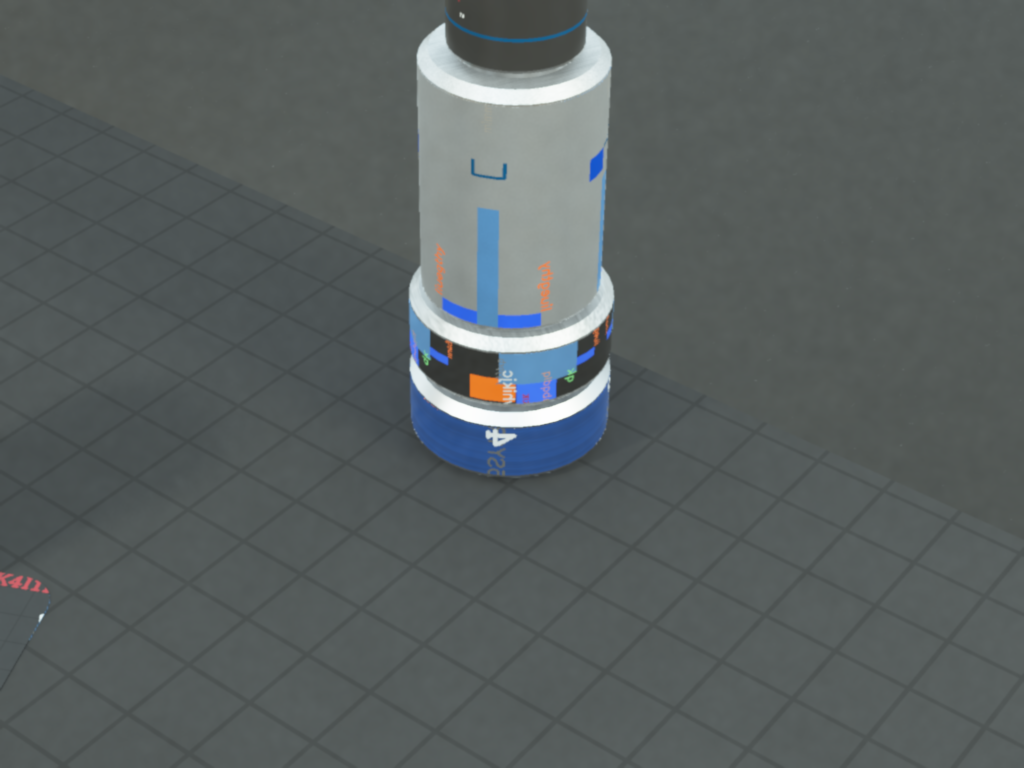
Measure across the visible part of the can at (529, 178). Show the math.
Physical size ≈ 7.2 cm
Endpoints: (419, 176), (605, 181)
Apparent size = √((605 - 419)² + (181 - 176)²) = 186 px
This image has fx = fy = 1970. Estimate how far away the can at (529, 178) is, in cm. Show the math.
Distance = focal length · physical size / apparent size = 1970 · 7.2 / 186 = 76.3 cm
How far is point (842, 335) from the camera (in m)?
2.298
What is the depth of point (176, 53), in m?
2.819
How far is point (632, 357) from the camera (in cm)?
225.9
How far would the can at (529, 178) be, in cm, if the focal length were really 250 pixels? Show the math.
Distance = focal length · physical size / apparent size = 250 · 7.2 / 186 = 9.7 cm
